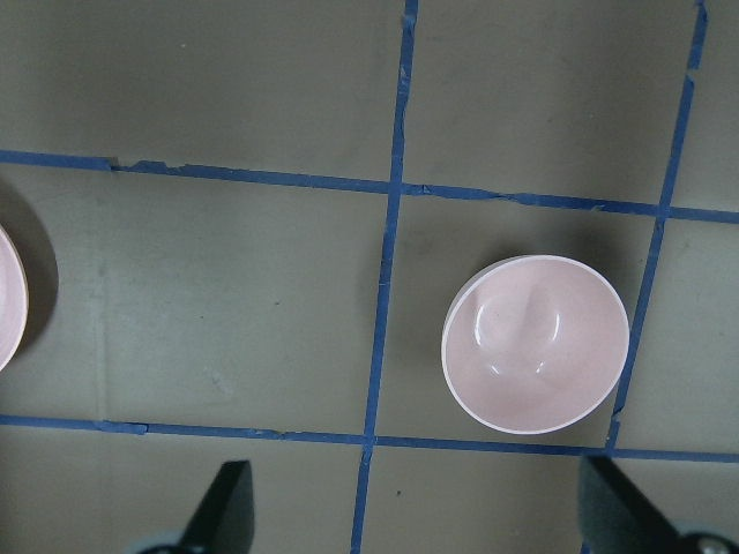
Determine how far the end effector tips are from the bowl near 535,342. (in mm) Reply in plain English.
It measures 352 millimeters.
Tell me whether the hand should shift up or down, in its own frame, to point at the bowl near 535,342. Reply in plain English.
Move down.
